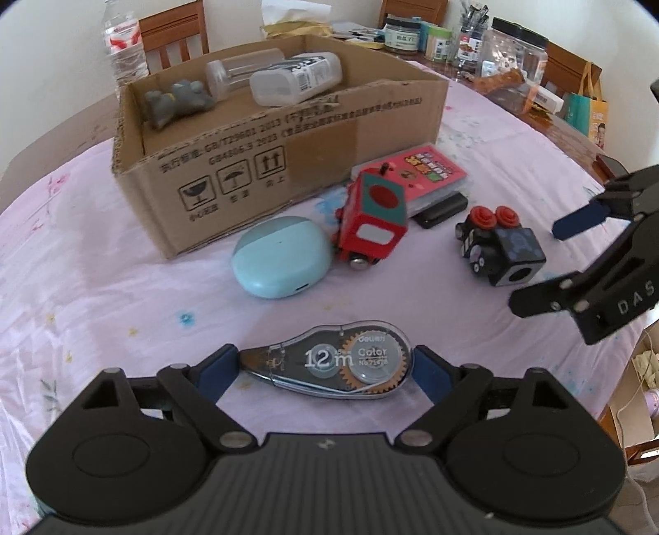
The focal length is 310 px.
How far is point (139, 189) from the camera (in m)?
0.136
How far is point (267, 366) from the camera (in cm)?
13.8
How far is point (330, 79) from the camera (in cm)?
28.0
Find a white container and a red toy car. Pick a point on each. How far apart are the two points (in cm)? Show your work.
White container: pixel (293, 80), depth ~ 24.8 cm
Red toy car: pixel (371, 218), depth ~ 14.4 cm
Gap in the image plane ~ 16.7 cm
Depth gap = 24.8 - 14.4 = 10.4 cm
Distance = sqrt(gap in the image plane**2 + depth gap**2) = sqrt(16.7**2 + 10.4**2) = 19.7 cm
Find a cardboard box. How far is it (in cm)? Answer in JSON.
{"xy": [218, 170], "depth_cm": 15.8}
